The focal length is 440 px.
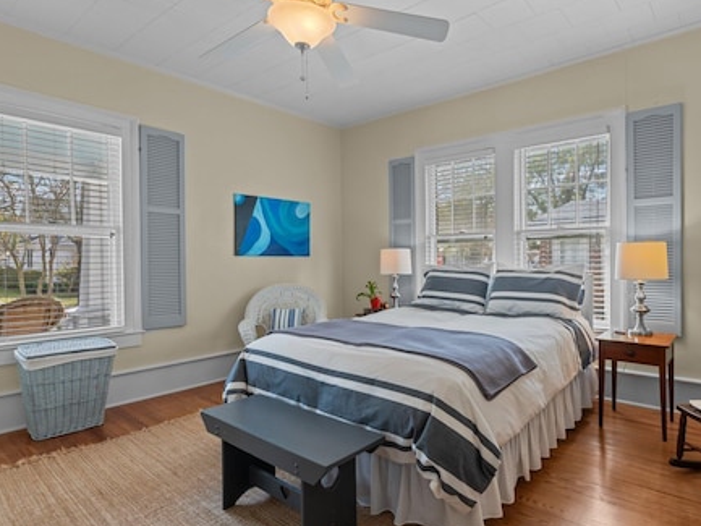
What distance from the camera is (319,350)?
240 cm

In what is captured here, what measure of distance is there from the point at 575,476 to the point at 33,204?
13.3ft

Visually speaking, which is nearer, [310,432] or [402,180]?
[310,432]

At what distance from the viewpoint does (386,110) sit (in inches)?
193

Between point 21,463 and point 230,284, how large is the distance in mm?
2125

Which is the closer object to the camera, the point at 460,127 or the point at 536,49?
the point at 536,49

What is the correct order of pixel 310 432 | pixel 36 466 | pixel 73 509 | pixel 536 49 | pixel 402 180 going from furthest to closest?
pixel 402 180 → pixel 536 49 → pixel 36 466 → pixel 73 509 → pixel 310 432

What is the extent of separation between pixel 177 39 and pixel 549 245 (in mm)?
3417

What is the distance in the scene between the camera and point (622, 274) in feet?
9.50

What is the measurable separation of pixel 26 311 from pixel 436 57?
3.65m

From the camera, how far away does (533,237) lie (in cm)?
389

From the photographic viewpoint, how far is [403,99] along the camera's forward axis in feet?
14.9

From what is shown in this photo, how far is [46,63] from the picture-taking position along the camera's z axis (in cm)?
356

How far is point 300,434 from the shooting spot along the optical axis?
75.7 inches

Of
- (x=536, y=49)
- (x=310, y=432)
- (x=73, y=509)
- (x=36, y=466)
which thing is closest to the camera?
(x=310, y=432)

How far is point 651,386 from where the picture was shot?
10.3 ft

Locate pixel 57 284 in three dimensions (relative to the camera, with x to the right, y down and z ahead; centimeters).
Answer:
(-218, 16, 368)

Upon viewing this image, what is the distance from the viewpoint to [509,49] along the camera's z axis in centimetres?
340

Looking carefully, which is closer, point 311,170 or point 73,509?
point 73,509

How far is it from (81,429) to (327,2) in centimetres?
324

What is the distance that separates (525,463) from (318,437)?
1.16 meters

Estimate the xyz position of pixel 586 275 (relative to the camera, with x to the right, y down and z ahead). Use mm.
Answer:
(1936, 107, 3409)

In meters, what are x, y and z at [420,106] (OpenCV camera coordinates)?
(0.77, -1.67, 4.72)
